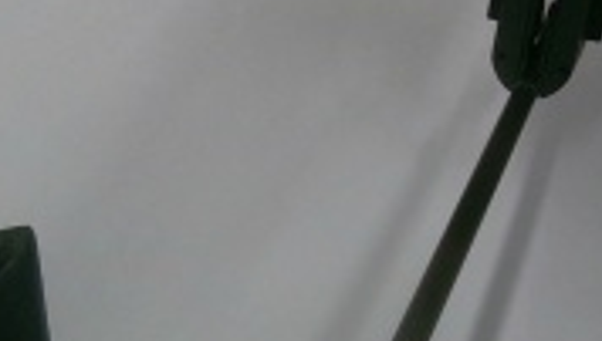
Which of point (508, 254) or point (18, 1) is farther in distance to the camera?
point (18, 1)

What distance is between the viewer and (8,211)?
0.258 metres

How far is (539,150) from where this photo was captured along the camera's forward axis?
25.2 cm

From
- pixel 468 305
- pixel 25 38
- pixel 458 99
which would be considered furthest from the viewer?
pixel 25 38

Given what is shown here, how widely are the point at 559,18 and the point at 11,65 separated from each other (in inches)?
8.64

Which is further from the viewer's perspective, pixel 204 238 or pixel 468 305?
pixel 204 238

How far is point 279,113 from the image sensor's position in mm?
277

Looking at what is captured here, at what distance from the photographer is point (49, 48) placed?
31.6cm

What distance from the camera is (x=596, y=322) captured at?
0.207 metres

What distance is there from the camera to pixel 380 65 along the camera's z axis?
29.0cm

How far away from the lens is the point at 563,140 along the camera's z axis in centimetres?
25.4

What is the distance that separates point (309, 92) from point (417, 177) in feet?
0.193

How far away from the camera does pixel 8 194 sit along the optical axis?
26.4 centimetres

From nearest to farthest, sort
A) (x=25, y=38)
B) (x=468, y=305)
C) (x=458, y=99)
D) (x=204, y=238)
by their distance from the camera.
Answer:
(x=468, y=305) < (x=204, y=238) < (x=458, y=99) < (x=25, y=38)

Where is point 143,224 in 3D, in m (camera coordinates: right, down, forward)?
(-0.053, 0.018, 0.248)

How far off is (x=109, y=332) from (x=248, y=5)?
161 millimetres

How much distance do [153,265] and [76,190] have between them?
46 millimetres

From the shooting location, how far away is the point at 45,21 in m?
0.330

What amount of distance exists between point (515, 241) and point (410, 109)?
0.068m

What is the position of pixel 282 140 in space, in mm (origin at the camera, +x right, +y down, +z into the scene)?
(-6, -11, 268)

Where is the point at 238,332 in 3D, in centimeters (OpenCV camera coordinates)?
(-1.8, 4.8, 21.7)

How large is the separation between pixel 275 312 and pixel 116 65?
0.138m

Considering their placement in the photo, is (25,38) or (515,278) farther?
(25,38)
